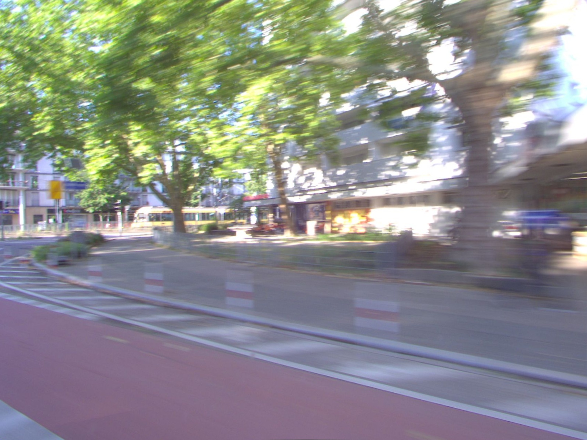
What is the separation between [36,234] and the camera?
35.3 m

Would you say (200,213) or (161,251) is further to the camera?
(200,213)

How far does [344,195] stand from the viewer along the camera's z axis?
26362mm

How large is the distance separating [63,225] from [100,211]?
15.9m

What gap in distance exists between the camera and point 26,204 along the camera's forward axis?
206 feet

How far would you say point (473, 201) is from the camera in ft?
23.3

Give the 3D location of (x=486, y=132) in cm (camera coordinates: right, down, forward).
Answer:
(366, -160, 672)

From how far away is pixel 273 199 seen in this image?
114 ft

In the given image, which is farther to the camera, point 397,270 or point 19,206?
point 19,206

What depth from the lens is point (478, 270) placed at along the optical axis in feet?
22.9

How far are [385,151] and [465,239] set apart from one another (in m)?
20.2

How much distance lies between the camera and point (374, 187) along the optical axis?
78.8ft

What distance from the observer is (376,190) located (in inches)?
937

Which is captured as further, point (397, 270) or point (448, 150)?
point (448, 150)

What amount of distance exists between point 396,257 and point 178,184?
23.0 metres

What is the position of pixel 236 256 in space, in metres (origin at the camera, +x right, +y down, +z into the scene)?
(-2.01, 1.26, 12.89)

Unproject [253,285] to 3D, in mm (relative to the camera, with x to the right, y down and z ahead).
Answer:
(-895, 1436, 8193)

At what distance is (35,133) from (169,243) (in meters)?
10.7

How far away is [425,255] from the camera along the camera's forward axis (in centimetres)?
1083

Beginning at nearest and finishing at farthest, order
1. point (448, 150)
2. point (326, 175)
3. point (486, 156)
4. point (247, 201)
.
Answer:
point (486, 156)
point (448, 150)
point (326, 175)
point (247, 201)

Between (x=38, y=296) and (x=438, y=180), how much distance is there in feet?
60.9

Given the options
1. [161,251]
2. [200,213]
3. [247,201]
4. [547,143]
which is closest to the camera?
[547,143]

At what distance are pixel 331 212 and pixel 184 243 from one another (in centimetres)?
1608
